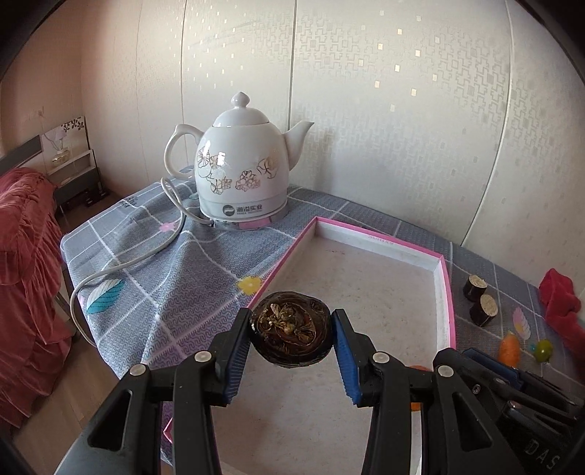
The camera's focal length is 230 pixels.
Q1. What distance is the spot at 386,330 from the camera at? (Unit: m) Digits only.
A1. 0.200

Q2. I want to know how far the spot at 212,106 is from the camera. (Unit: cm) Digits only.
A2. 46.3

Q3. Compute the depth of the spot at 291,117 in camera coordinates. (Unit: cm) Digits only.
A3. 38.9

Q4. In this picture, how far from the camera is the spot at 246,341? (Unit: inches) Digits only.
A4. 4.0

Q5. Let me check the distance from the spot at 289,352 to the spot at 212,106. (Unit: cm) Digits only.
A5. 59.8

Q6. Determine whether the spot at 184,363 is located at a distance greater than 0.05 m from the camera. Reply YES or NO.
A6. YES.

